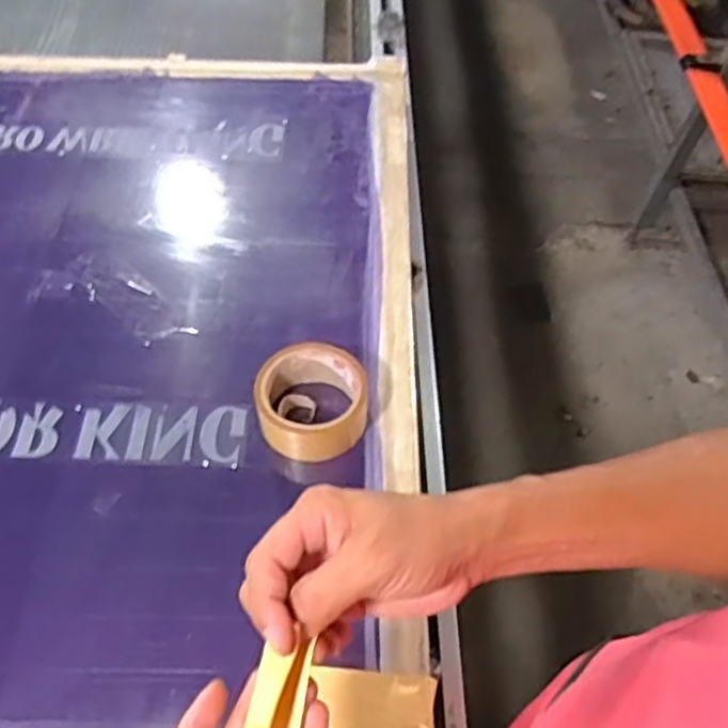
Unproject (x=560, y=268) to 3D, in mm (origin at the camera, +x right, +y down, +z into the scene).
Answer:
(508, -246, 1845)

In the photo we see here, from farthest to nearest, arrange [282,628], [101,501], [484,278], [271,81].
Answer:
[484,278] > [271,81] > [101,501] > [282,628]

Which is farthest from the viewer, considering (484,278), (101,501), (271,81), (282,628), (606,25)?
(606,25)

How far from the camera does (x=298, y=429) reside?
57.4cm

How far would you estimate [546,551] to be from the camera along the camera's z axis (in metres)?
0.403

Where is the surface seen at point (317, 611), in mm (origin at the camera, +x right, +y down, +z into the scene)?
(-22, 119, 345)

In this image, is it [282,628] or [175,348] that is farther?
[175,348]

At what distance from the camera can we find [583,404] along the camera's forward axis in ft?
5.423

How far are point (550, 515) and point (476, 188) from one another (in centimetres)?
162.1

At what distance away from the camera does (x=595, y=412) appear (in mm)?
1639

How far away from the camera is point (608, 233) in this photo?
1.920 m

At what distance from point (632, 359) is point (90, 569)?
140.3cm

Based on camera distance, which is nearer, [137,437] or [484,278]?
[137,437]

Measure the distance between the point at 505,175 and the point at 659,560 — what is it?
1674mm

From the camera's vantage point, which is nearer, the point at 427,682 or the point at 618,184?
the point at 427,682

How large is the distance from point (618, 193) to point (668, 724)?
70.73 inches

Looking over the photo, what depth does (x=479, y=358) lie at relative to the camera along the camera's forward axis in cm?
170.3

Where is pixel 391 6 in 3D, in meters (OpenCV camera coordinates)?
(0.040, -0.531, 1.065)

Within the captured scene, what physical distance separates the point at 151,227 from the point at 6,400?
0.232 m

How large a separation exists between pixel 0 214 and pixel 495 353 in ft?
3.944

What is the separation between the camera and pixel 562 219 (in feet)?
6.322

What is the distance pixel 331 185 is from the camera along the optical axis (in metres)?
0.790

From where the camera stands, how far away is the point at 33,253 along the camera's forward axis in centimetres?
72.0
